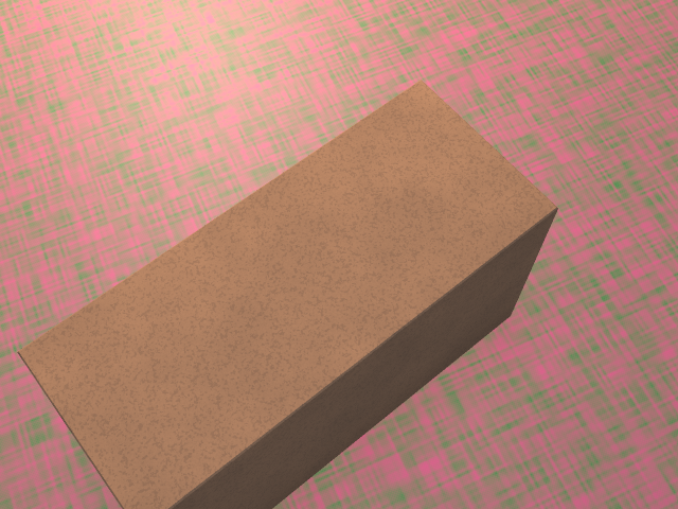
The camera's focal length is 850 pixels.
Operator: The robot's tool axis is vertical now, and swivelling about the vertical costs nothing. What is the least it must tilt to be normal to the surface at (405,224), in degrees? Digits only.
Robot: 0
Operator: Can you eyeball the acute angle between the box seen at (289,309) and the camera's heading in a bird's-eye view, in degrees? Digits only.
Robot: 52
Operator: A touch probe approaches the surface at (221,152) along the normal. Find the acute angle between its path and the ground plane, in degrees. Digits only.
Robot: 90
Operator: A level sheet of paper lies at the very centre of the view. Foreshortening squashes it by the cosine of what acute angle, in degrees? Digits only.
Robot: 27
